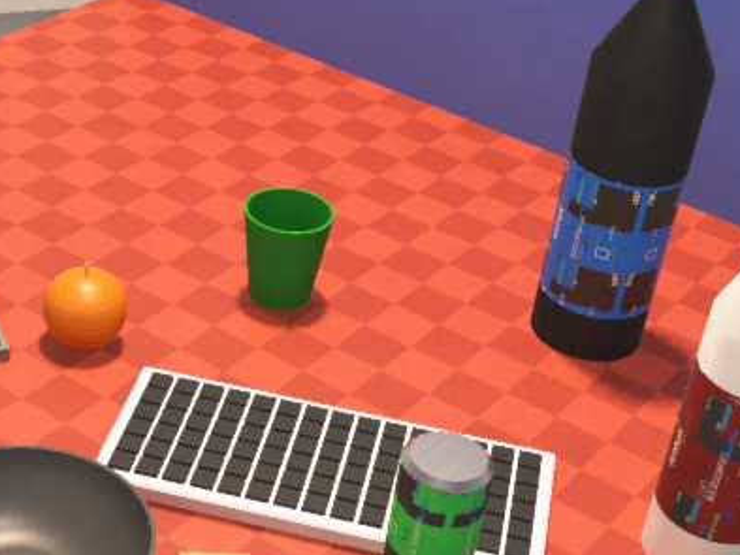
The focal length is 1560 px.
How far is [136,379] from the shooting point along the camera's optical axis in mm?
1136

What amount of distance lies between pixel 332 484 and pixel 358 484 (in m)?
0.019

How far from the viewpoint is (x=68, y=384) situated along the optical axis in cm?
112.0

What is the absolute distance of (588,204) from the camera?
117.3cm

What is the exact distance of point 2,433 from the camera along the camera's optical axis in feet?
3.486

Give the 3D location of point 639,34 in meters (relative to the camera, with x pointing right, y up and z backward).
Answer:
(0.186, 0.168, -1.115)

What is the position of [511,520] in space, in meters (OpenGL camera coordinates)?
(0.092, -0.160, -1.034)

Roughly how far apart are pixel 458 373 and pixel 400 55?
0.486 m

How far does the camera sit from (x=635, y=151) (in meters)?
1.138

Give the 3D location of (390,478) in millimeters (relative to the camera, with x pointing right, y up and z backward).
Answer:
(14, -136, -1053)

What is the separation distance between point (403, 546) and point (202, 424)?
0.736 feet

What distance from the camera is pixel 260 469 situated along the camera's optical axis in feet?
3.419

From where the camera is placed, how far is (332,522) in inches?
39.84

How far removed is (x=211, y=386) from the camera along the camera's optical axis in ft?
3.651

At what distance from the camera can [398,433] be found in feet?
3.595
